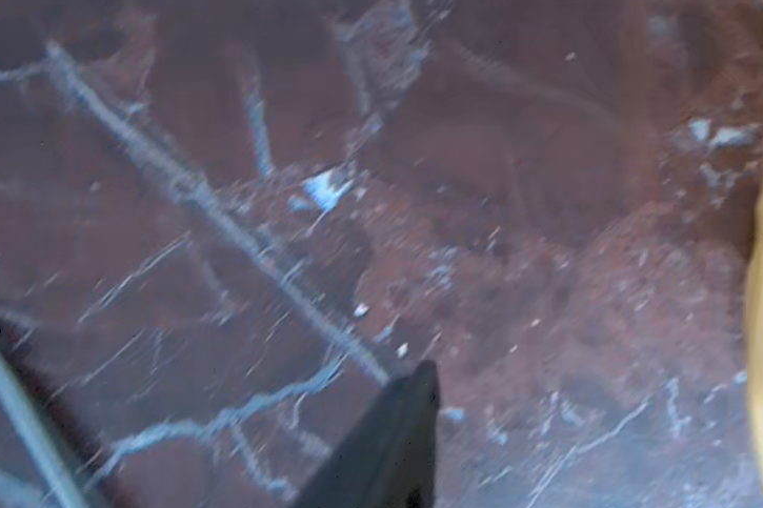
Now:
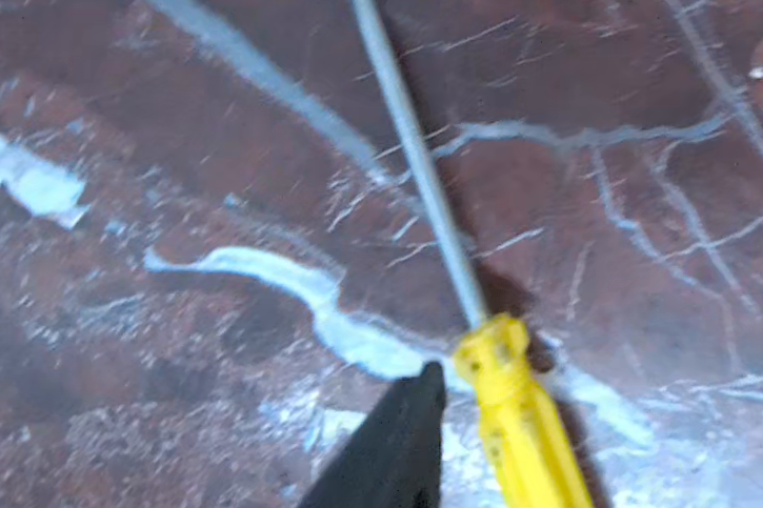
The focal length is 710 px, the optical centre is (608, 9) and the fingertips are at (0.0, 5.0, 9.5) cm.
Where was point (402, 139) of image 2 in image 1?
[50, 479]
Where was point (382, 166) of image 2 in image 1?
[49, 506]
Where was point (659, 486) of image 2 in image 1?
out of view
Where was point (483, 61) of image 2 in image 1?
[121, 380]
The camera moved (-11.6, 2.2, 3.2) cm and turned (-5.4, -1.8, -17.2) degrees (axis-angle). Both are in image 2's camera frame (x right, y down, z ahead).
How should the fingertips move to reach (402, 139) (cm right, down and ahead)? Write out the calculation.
Same point in image 1: (50, 479)
Lens distortion: small
With the camera's turn undone = (50, 479) rotated by (5.4, 1.8, 17.2) degrees = (12, 213)
Parallax in x = 12 - 402 = -390 px
Pixels from centre = 12 - 608 = -596 px
Depth = (focal length * move right - pixels from centre * move ahead) / parallax = (710 * (-11.6) - (-596) * 3.2) / (-390) = (-8236 - (-1907.2)) / (-390) = -6328.8 / (-390) = 16.2 cm
Right of the camera ~ -4.7 cm
Down from the camera ~ 2.8 cm
Offset = (right, down, depth) - fingertips = (-4.7, 2.8, 16.2) - (0.0, 5.0, 9.5) = (-4.7, -2.2, 6.7) cm
Is that point where the fingertips would close? no
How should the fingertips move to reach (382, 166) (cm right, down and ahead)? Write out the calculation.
Same point in image 1: (49, 506)
Lens distortion: small
With the camera's turn undone = (49, 506) rotated by (5.4, 1.8, 17.2) degrees = (6, 236)
Parallax in x = 6 - 382 = -376 px
Pixels from centre = 6 - 608 = -602 px
Depth = (focal length * move right - pixels from centre * move ahead) / parallax = (710 * (-11.6) - (-602) * 3.2) / (-376) = (-8236 - (-1926.4)) / (-376) = -6309.6 / (-376) = 16.8 cm
Right of the camera ~ -5.4 cm
Down from the camera ~ 3.5 cm
Offset = (right, down, depth) - fingertips = (-5.4, 3.5, 16.8) - (0.0, 5.0, 9.5) = (-5.4, -1.5, 7.3) cm
Is that point where the fingertips would close? no
